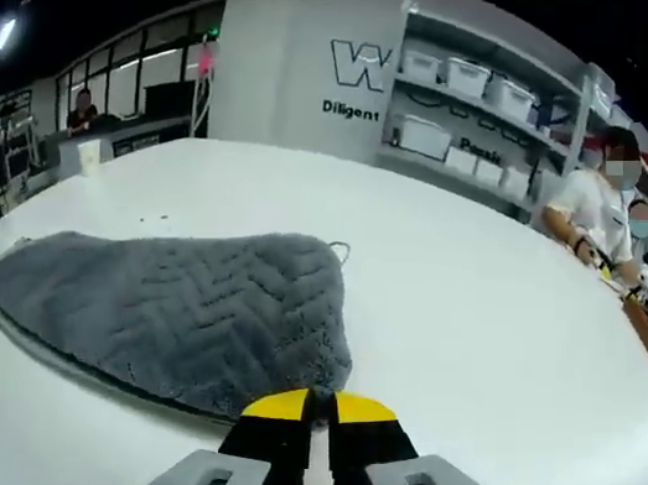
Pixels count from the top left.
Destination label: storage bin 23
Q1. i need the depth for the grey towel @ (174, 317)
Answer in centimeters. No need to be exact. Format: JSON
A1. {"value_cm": 12}

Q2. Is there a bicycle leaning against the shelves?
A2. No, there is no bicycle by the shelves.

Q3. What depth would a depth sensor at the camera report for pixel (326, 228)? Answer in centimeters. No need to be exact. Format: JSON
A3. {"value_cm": 35}

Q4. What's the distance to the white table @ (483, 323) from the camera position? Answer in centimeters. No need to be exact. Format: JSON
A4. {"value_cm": 24}

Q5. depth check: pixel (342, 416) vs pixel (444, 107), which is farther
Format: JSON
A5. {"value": "pixel (444, 107)"}

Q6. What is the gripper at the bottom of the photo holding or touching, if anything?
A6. The gripper appears to be touching the edge of the grey fuzzy cloth.

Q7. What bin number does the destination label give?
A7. Bin 23

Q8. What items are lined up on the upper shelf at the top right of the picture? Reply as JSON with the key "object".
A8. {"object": "white storage bins"}

